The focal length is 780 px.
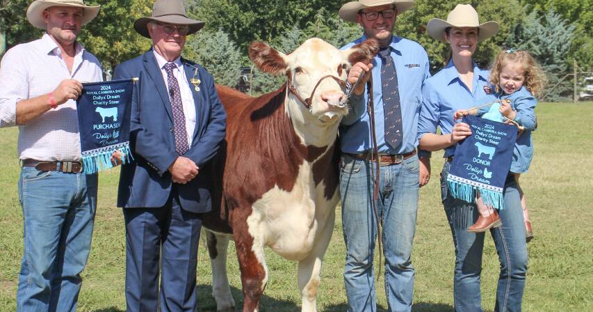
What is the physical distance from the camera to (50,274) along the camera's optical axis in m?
5.15

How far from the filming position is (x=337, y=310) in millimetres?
6953

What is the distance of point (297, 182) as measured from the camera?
224 inches

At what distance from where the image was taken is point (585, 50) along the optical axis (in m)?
65.6

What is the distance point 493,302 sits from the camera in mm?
7044

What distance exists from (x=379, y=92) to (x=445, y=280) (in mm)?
3093

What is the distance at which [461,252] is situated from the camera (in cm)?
563

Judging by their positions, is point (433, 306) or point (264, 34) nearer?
point (433, 306)

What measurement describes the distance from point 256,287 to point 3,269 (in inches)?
144

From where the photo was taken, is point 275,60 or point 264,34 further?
point 264,34

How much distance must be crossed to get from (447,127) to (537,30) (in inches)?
2077

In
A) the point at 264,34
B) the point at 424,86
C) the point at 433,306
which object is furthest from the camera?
the point at 264,34

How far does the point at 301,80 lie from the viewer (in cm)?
536

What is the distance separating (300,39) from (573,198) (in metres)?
35.3

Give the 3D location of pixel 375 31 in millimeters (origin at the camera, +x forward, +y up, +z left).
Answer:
(5690, 904, -577)

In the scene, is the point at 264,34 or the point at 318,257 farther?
the point at 264,34

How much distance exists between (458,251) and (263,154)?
1.60 metres

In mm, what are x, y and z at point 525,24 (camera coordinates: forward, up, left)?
(56048, 9368, -16407)

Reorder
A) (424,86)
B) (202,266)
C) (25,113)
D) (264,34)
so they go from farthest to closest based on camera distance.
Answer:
(264,34) > (202,266) > (424,86) > (25,113)

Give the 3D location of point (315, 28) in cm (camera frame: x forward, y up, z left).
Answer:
(4468, 731, -107)

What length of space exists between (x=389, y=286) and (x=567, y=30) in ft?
178

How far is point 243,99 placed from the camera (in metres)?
7.42

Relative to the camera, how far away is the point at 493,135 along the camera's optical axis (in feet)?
17.4
